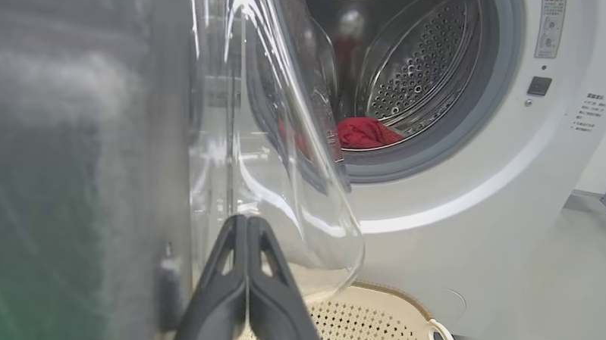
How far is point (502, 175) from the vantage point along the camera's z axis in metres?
0.50

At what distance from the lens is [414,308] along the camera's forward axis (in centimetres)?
54.0

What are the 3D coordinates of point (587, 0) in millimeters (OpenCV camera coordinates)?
(282, -169, 393)

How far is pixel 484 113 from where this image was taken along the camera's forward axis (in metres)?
0.46

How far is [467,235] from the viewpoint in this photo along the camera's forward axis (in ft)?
1.75

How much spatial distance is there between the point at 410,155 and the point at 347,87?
346mm

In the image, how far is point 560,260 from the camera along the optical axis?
935 millimetres

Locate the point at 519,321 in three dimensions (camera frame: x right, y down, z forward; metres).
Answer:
(0.399, 0.282, 0.739)

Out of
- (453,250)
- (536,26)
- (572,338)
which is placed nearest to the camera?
(536,26)

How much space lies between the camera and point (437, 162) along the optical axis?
495 mm

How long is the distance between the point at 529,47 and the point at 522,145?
0.12 m

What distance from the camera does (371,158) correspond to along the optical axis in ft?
1.70

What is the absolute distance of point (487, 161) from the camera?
1.627 feet

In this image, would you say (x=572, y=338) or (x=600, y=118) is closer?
(x=600, y=118)

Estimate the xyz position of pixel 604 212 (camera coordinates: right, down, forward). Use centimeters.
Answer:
(86.7, 12.3, 116.3)

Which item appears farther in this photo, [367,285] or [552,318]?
[552,318]

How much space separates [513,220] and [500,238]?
0.03 metres

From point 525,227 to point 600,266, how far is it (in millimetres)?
594

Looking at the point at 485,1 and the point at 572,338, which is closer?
the point at 485,1

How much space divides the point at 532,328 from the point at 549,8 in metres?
0.58

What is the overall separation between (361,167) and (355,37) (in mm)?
349

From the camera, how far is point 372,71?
77.1 cm

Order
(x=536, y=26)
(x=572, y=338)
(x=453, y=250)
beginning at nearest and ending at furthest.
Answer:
(x=536, y=26) → (x=453, y=250) → (x=572, y=338)
